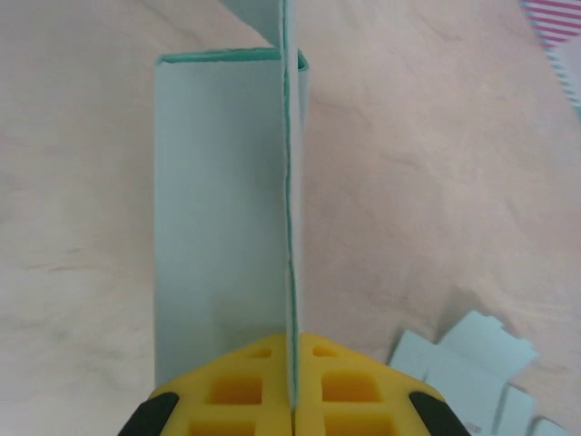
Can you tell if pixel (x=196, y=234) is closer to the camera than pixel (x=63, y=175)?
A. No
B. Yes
B
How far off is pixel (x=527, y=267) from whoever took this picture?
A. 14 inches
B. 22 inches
A
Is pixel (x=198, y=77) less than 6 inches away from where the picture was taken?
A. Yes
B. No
A
